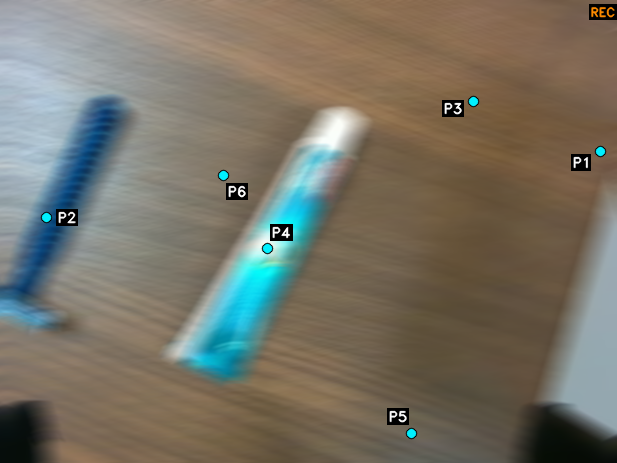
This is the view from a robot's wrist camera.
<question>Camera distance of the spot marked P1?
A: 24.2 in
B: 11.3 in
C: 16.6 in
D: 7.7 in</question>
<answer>B</answer>
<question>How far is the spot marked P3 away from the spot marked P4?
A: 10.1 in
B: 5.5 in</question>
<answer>B</answer>
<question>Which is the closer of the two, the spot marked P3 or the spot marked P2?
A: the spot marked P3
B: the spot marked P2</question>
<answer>B</answer>
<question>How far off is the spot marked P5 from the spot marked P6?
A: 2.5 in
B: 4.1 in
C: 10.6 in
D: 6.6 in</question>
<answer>D</answer>
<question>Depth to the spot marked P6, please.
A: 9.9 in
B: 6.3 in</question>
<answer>A</answer>
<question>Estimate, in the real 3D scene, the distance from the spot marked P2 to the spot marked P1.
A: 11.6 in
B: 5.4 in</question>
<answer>A</answer>
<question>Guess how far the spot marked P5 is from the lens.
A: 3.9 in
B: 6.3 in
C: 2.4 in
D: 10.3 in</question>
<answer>D</answer>
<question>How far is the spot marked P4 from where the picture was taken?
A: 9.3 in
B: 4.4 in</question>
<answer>A</answer>
